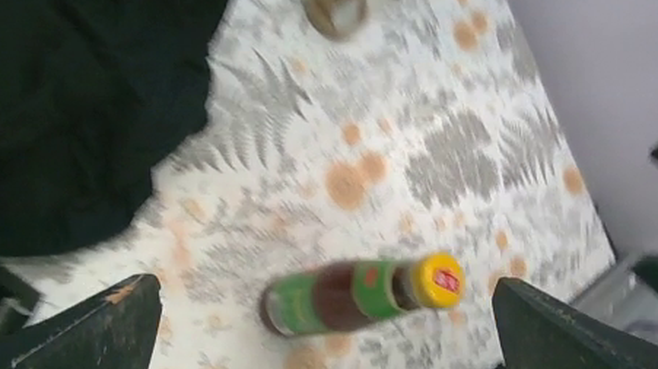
The straight-line distance between the gripper tips and the bottle @ x=347, y=295 is 22.4 cm.
Relative to the end effector, the black cloth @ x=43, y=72 falls on the left.
The axial distance from the jaws to the black cloth is 20.5 cm.
